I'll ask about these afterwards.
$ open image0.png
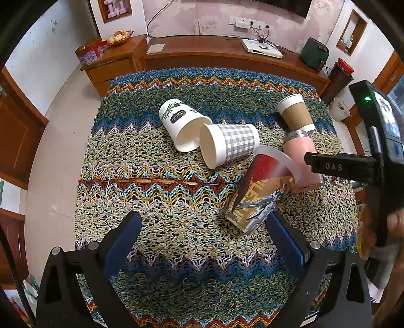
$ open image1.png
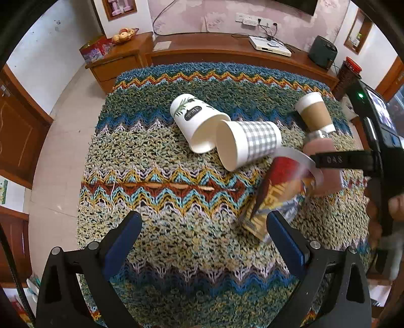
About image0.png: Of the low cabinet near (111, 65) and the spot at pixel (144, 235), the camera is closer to the spot at pixel (144, 235).
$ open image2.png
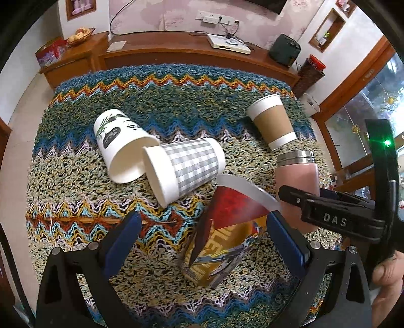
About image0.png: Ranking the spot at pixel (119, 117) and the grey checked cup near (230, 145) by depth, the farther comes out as the spot at pixel (119, 117).
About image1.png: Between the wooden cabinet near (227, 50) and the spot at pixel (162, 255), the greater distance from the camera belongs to the wooden cabinet near (227, 50).
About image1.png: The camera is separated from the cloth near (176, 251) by 19.9 cm.
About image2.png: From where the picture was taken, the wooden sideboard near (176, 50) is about 82.7 cm away.
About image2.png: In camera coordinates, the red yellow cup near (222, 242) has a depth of 13.2 cm.
